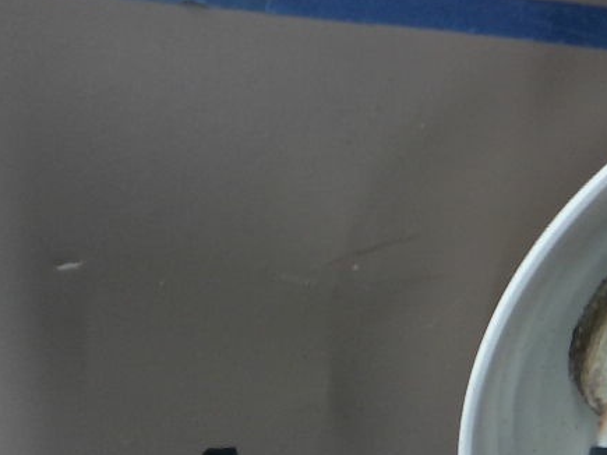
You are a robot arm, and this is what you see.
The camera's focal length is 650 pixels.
What distance separates the spot at pixel (179, 415) from the camera (centimeters)? A rough figure will do. Don't use digits.
Answer:
nineteen centimetres
What distance separates the spot at pixel (445, 412) from the camera (centimeters)? A rough figure will do. Don't use digits.
Answer:
eighteen centimetres
What distance separates the spot at pixel (430, 384) from the camera (centimeters)? A rough figure will do. Don't use digits.
Answer:
eighteen centimetres
What distance separates the spot at pixel (447, 122) from the camera (centimeters)? A rough figure will do. Don't use digits.
Answer:
sixteen centimetres
What distance separates the spot at pixel (433, 30) from the camera (centimeters)? A rough figure will do. Don't use digits.
Answer:
sixteen centimetres
What distance separates the spot at pixel (179, 179) from the camera (centimeters)? A rough figure will do. Don't use digits.
Answer:
seventeen centimetres
